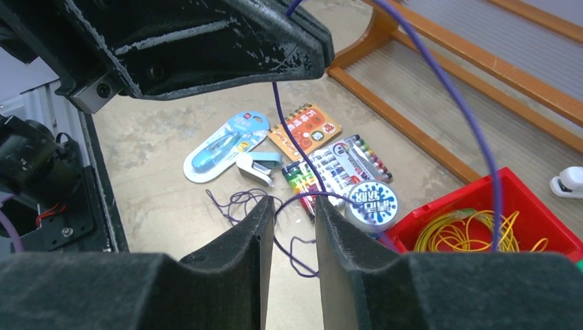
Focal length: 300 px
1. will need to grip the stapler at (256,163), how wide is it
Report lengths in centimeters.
The stapler at (256,163) is approximately 5.8 centimeters in width.
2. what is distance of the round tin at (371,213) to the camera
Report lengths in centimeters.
The round tin at (371,213) is at a depth of 35.7 centimeters.
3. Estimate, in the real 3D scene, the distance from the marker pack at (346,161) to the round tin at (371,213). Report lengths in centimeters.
The distance from the marker pack at (346,161) to the round tin at (371,213) is 12.3 centimeters.
